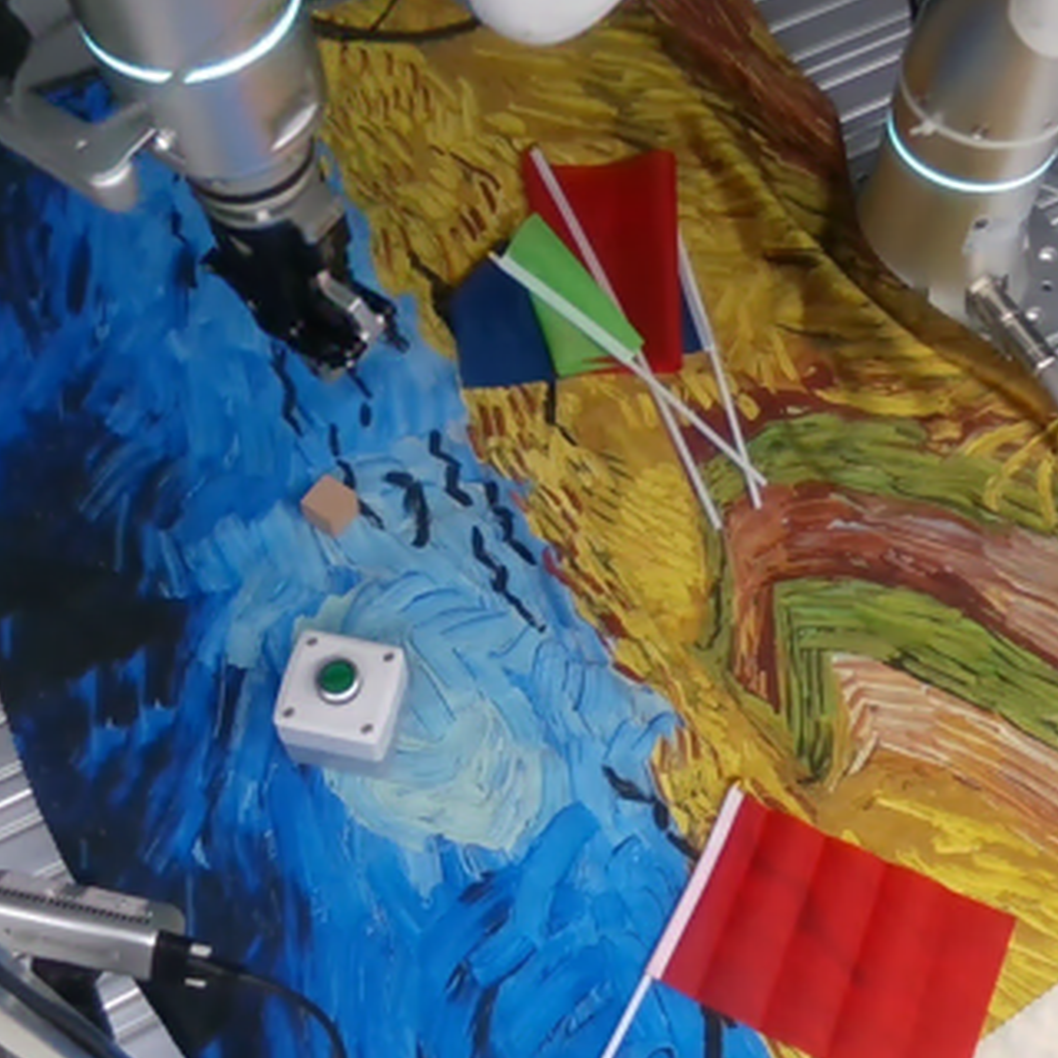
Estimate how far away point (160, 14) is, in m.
0.628
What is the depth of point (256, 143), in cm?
71.3
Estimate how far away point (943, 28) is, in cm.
100.1
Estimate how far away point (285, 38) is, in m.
0.686
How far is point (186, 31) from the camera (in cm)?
63.9
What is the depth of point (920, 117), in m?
1.062
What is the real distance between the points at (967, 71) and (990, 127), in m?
0.048
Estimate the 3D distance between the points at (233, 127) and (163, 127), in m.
0.032
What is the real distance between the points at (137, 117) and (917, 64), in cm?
56.6
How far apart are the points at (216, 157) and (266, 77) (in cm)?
4.9
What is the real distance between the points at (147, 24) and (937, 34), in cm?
57.4
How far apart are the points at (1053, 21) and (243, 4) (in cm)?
53.7
